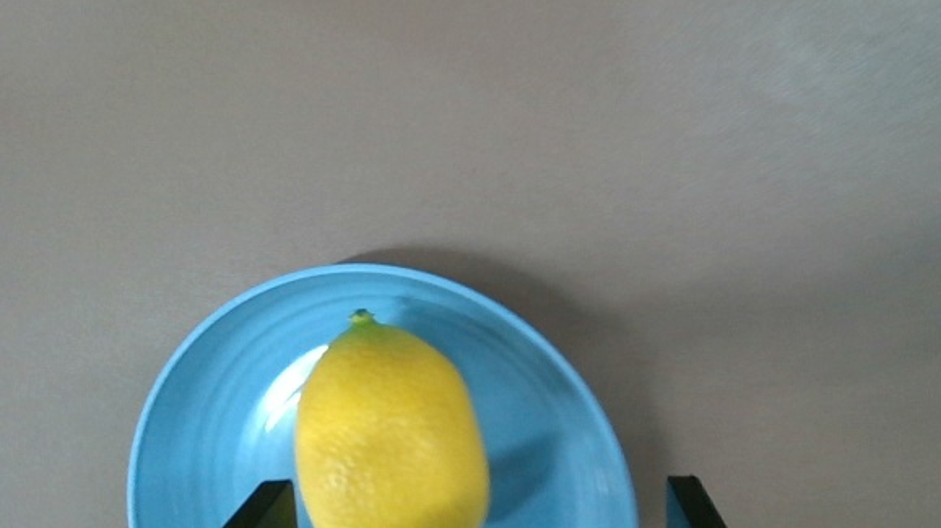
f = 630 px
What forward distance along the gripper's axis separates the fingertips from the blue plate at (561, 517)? approx. 6 cm
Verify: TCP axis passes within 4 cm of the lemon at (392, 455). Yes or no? yes
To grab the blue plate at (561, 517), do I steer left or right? right
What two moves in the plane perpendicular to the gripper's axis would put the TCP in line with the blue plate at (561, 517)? right: 2 cm; down: 4 cm
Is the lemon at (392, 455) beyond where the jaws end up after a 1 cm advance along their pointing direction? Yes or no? yes
